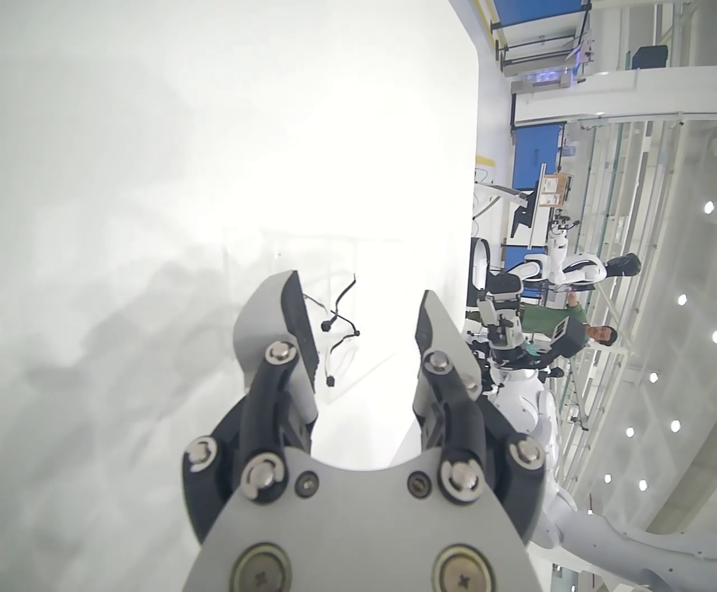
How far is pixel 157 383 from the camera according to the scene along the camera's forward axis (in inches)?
4.26

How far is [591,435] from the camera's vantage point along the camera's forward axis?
16.692ft

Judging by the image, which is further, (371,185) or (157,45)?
(371,185)

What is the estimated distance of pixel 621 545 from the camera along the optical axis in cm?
40.4

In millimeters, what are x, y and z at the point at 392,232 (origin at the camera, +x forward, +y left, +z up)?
(281, -30, 66)

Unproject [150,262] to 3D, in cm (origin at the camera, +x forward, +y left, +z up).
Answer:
(10.2, 8.4, 1.3)

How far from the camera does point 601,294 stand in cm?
517.0

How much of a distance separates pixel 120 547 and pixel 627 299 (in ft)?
22.492

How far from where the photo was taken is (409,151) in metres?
0.285

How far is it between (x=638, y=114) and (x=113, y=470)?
578.5cm

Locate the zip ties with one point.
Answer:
(326, 326)

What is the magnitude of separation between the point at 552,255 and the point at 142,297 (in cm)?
255.4

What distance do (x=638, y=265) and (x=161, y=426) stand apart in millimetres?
2942

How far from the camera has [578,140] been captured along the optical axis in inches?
171.97

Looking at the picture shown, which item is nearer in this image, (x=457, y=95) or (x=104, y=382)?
(x=104, y=382)

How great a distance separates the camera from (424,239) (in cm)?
36.0

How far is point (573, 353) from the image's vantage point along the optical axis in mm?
380

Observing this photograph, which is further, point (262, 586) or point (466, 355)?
point (466, 355)
